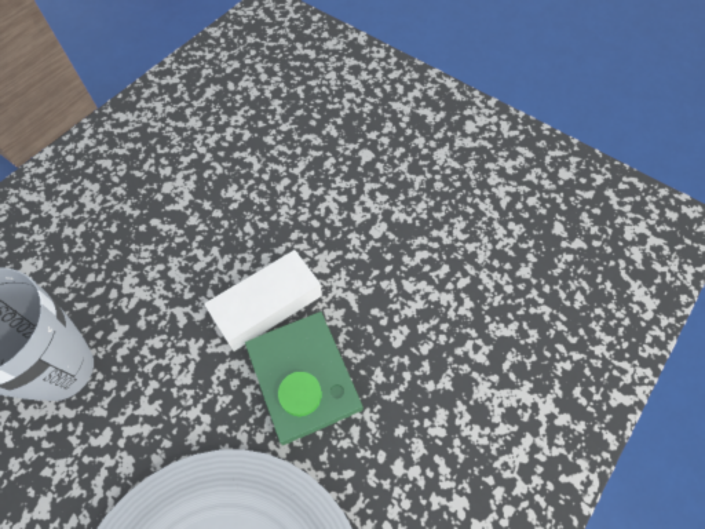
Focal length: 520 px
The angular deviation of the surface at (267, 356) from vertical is 90°.
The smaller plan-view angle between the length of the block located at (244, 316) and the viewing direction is 55°.
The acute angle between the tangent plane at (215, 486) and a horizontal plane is 9°.
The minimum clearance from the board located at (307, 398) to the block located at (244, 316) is 5 millimeters.
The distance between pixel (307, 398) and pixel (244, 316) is 108 millimeters.
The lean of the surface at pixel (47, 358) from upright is 4°.
